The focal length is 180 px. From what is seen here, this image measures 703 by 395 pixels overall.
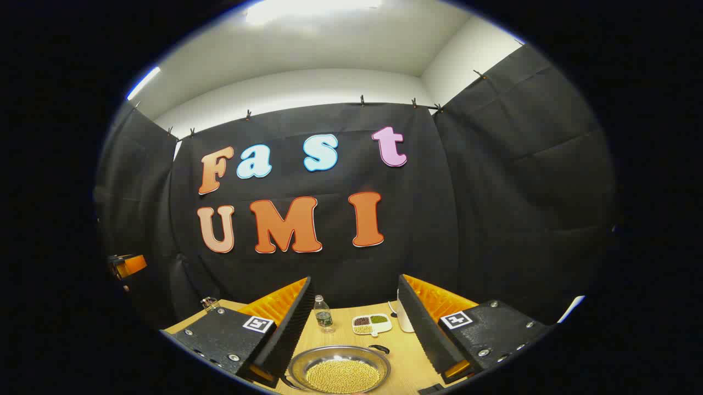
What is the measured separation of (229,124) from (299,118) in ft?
1.65

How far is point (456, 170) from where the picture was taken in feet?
3.06

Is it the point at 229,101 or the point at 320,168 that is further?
the point at 229,101

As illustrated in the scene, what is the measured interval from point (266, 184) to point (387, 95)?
1.61 meters

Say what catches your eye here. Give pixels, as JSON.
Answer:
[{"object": "dark loop handle", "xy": [379, 347]}, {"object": "shallow round metal pot", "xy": [339, 370]}, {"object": "small clear bottle", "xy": [324, 315]}]

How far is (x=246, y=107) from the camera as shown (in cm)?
114.5

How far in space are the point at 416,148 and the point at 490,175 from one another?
1.577ft

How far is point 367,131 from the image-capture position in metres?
0.95

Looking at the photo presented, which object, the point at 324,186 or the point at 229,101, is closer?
the point at 324,186

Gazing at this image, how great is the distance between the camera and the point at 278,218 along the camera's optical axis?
2.624 feet

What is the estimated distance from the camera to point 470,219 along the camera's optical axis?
81.9 cm

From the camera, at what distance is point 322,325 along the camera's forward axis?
1.580ft

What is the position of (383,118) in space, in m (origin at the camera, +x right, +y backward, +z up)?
(0.190, -1.003, 0.607)

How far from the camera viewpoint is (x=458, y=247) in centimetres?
87.7

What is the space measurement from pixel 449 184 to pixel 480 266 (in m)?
0.57

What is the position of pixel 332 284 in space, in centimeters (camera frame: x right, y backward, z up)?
(-10.7, -81.0, -48.4)

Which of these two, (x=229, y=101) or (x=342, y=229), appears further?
(x=229, y=101)

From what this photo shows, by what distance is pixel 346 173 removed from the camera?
0.89 meters
